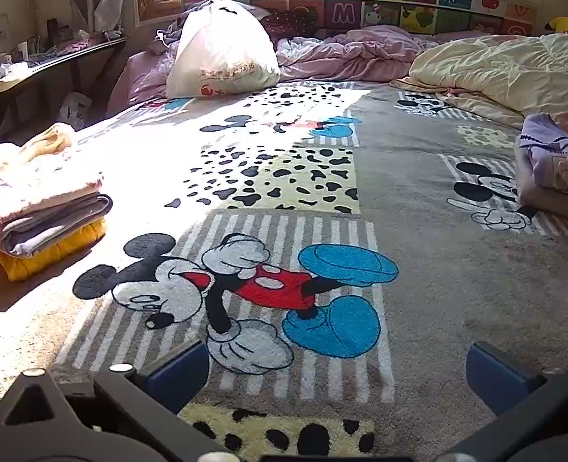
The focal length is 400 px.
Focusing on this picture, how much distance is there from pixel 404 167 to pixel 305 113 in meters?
0.408

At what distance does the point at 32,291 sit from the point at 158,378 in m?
0.461

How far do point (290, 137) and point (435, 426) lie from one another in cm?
68.3

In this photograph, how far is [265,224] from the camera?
559 mm

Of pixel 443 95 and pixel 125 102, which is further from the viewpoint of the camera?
pixel 125 102

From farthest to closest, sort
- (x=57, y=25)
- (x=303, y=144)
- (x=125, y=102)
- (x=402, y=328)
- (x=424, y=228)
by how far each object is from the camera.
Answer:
(x=57, y=25), (x=125, y=102), (x=303, y=144), (x=424, y=228), (x=402, y=328)

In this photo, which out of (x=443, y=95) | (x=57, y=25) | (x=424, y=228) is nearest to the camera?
(x=424, y=228)

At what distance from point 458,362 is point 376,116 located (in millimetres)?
803

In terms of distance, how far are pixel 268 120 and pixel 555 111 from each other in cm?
75.0

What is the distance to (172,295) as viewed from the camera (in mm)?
442

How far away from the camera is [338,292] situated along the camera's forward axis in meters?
0.435

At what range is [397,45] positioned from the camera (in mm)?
1416

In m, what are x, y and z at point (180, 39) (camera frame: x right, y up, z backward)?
(-0.398, 0.706, -1.338)

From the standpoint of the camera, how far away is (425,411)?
0.303m

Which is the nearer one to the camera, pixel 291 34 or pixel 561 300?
pixel 561 300

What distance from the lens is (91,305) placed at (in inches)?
16.89

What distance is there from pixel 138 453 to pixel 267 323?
0.345 metres

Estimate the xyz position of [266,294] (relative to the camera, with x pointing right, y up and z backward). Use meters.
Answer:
(-0.019, -0.069, -0.438)

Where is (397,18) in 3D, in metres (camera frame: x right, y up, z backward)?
(0.501, 1.011, -1.648)

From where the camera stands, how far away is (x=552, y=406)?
0.210 feet

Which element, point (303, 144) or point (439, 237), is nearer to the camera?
point (439, 237)

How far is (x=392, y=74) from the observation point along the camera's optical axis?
1.389m

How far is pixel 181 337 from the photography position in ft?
1.268
